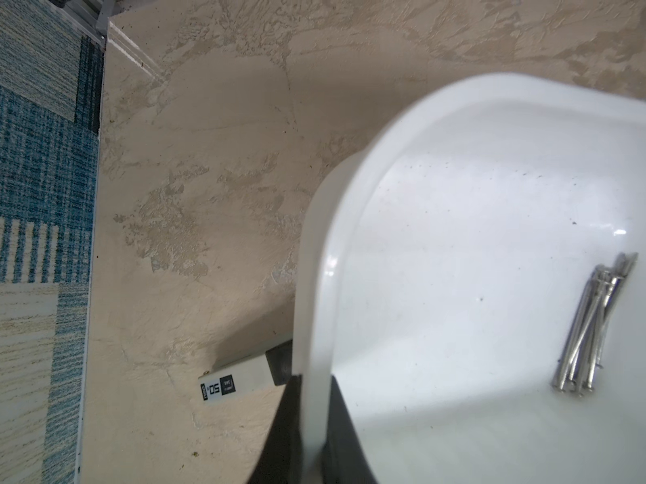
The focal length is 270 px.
- estimated depth of the surface at (132, 169) (centimeters): 32.8
- the surface at (33, 441) observed depth (centimeters): 30.6
- depth at the surface at (6, 81) (centimeters): 30.8
- the surface at (354, 120) depth from viewpoint (centimeters): 27.3
- the surface at (107, 291)/the surface at (571, 243) farther from lens: surface at (107, 291)
- depth at the surface at (182, 190) (centimeters): 30.8
- the surface at (107, 291) to the surface at (132, 169) straight line (centimeters): 14.1
